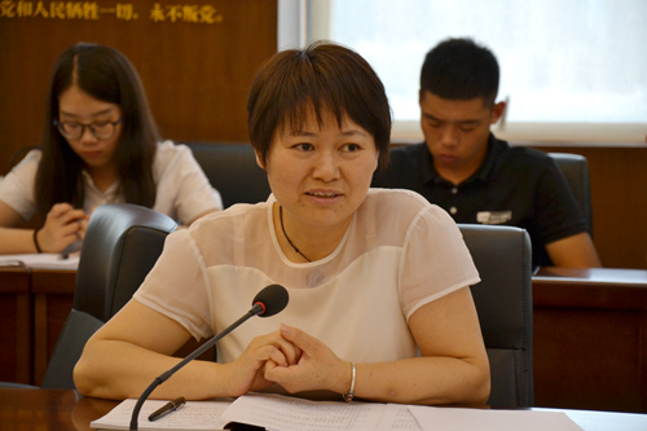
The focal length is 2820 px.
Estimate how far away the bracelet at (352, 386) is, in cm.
340.0
